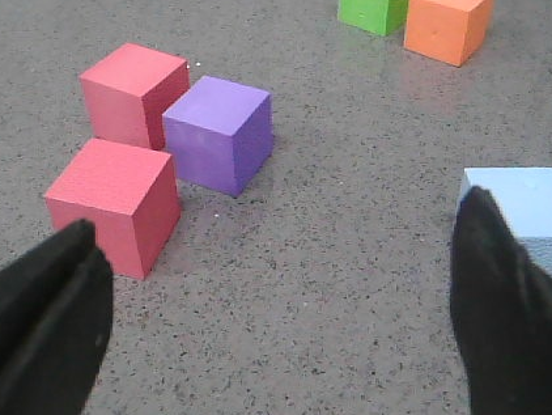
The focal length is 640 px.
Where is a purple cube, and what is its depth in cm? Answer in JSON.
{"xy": [217, 128], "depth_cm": 45.5}
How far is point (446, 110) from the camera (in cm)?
57.2
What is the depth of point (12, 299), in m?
0.080
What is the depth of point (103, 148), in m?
0.435
